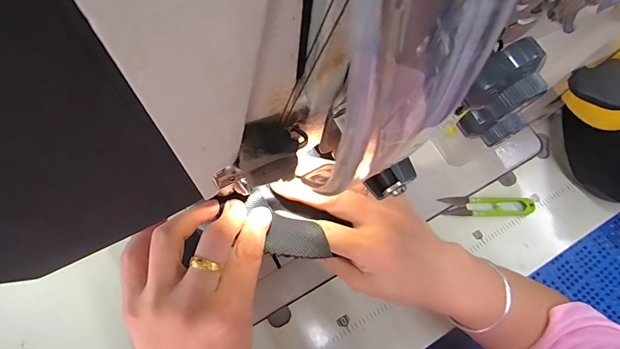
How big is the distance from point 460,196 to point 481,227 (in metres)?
0.047

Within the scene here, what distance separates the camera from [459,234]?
0.454 m

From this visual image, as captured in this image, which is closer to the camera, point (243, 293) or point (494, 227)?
point (243, 293)

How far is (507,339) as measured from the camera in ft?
1.069

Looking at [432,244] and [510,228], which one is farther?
[510,228]

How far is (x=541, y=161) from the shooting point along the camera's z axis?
503mm

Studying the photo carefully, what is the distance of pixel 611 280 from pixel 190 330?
3.475 ft

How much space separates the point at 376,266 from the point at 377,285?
2.1 centimetres

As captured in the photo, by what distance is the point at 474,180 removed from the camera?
0.489 metres

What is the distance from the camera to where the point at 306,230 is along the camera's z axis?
250 millimetres

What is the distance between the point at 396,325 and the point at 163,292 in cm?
28.0

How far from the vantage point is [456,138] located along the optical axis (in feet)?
1.608

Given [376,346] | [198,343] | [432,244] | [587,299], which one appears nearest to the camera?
[198,343]

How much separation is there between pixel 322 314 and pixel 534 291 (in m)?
0.211

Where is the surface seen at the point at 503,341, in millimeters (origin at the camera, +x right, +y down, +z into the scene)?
(174, 150, 329)

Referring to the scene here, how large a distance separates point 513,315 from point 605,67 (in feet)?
0.731

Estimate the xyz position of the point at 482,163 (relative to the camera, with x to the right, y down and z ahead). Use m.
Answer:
(0.234, -0.015, 0.496)

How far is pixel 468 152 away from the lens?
49.3 cm

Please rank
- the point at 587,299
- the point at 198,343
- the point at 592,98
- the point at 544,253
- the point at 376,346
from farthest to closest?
1. the point at 587,299
2. the point at 544,253
3. the point at 376,346
4. the point at 592,98
5. the point at 198,343

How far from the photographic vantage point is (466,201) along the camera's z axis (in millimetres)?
469

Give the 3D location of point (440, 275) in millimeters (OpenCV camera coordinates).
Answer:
(89, 69, 250)

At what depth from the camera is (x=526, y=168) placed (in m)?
0.495

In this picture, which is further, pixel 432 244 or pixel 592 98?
pixel 592 98
